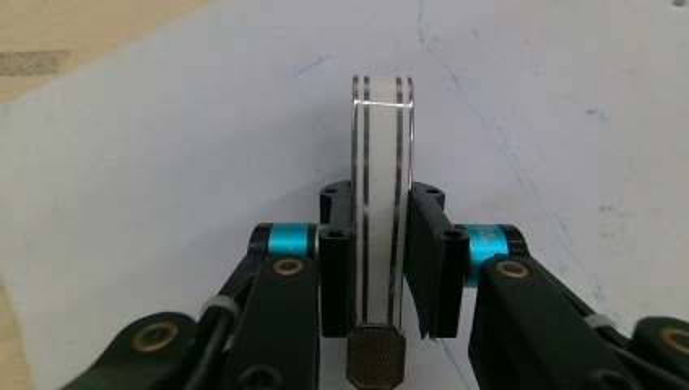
(1) What's the distance from my viewpoint to the spot at (x=553, y=356) (millimeters)? Roughly is fine.
Solution: 48 mm.
(2) What's the distance from my viewpoint to the spot at (x=340, y=150) (millimeters)? Roughly is fine.
Solution: 132 mm.
(3) What's the distance from my viewpoint to the spot at (x=452, y=156) (millimeters)? Roughly is fine.
Solution: 128 mm.
(4) What's the distance from my viewpoint to the spot at (x=70, y=21) (millimeters)? Roughly is fine.
Solution: 171 mm.
(5) What's the distance from my viewpoint to the spot at (x=385, y=108) (millimeters)? Roughly is fine.
Solution: 87 mm.
(6) What's the distance from my viewpoint to the spot at (x=145, y=168) (millimeters)? Roughly is fine.
Solution: 135 mm.
